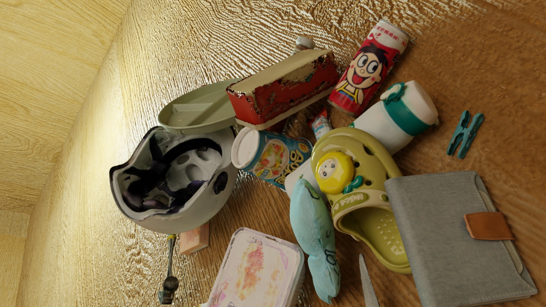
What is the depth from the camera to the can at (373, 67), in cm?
55.5
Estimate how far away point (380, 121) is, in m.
0.480
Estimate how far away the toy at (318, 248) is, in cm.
49.7
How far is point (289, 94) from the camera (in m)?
0.570
